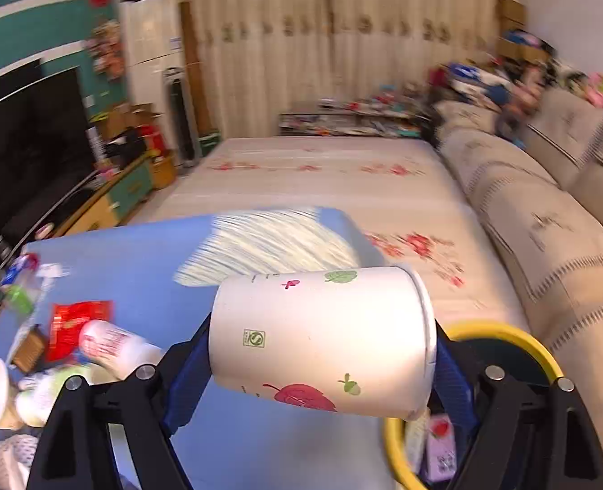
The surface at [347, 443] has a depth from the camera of 16.6 centimetres.
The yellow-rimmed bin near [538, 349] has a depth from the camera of 22.3 centimetres.
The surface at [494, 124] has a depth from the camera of 140.4 centimetres.
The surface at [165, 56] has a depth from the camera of 175.7 centimetres.
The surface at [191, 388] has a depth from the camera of 7.9 centimetres.
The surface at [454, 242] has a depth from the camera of 107.0 centimetres.
